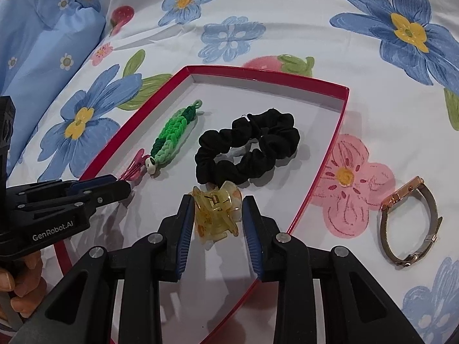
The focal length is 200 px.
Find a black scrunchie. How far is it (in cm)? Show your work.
Pixel: (275, 131)
Edges: (196, 166), (297, 130)
Size in pixels = √((297 − 196)² + (166 − 130)²) = 107 px
Real size ≈ 8.5 cm
Depth = focal length × real size / size in pixels = 200 × 8.5 / 107 = 15.9 cm
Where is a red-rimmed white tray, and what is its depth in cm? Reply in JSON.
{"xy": [217, 279], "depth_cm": 11.5}
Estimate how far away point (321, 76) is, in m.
0.176
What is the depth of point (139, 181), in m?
0.195
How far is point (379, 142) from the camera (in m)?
0.126
